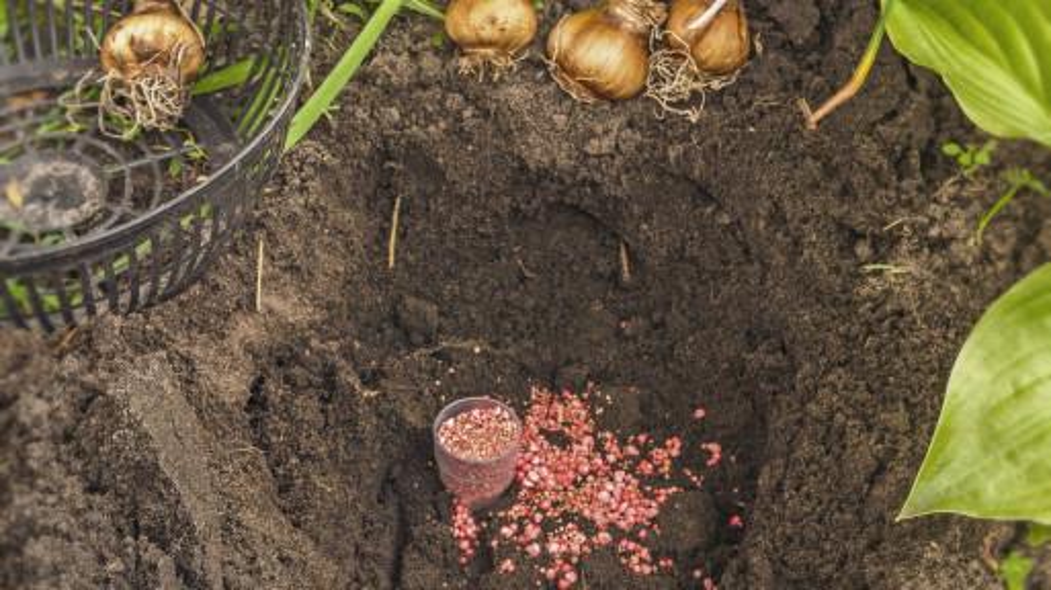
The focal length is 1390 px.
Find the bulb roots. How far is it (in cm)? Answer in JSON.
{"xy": [134, 97], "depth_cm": 55.5}
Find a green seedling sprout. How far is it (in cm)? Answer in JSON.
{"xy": [1013, 191], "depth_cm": 61.5}
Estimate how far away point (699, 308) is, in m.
0.658
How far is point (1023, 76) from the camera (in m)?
0.584
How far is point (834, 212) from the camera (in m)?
0.622
